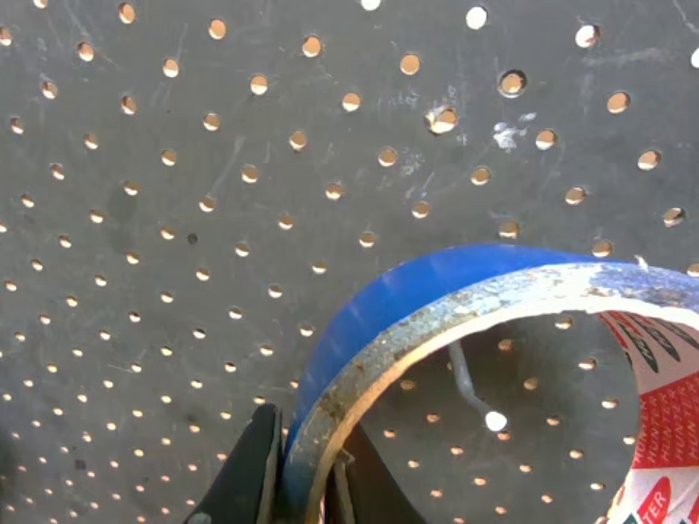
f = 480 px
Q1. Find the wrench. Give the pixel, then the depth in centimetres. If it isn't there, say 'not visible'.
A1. not visible

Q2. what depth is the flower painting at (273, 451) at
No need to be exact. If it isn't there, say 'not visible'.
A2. not visible

